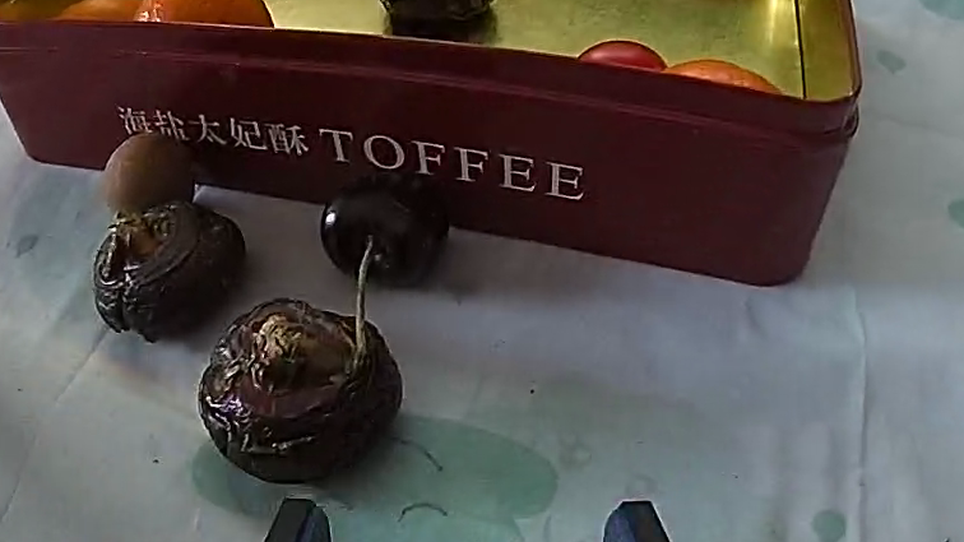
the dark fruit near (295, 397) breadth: 0.036 m
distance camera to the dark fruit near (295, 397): 0.136 m
